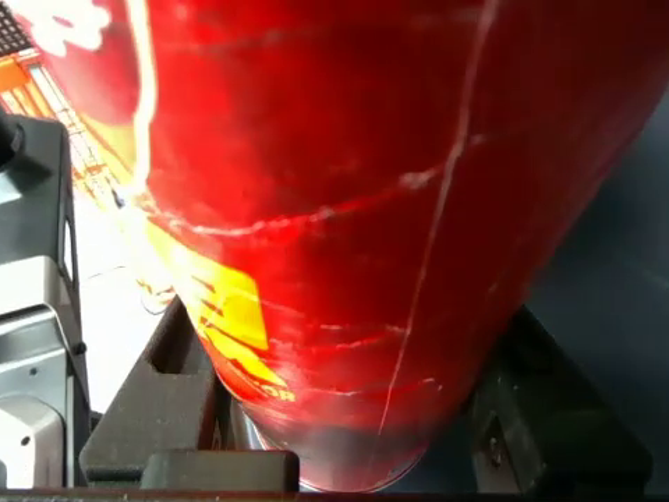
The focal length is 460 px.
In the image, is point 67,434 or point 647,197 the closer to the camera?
point 647,197

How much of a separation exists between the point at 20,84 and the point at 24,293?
0.461 m

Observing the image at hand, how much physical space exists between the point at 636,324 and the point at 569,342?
0.100 ft

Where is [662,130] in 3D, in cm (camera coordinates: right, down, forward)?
(18.1, -6.7, 26.2)

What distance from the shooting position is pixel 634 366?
18.6cm

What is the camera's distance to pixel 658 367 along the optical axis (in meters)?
0.186

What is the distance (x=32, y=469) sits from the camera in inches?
10.86

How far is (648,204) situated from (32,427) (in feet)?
1.286

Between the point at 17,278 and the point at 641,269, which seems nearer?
the point at 641,269

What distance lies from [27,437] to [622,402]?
33.9cm

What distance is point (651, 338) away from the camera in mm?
193

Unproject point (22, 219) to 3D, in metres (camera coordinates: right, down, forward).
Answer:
(-0.275, -0.028, 0.386)

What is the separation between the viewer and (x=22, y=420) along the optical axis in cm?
30.0

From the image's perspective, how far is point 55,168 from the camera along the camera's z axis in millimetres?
424

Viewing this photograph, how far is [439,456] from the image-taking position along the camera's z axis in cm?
16.7

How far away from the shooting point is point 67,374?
0.344 meters

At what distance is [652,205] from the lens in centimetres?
23.4

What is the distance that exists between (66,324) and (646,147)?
16.32 inches

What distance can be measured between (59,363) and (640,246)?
1.288 ft

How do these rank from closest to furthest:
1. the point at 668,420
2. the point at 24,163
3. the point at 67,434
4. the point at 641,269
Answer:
the point at 668,420 → the point at 641,269 → the point at 67,434 → the point at 24,163

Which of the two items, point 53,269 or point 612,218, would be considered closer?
point 612,218

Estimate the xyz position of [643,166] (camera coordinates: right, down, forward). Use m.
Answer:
(0.162, -0.044, 0.249)

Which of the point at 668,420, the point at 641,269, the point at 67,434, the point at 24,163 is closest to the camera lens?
the point at 668,420
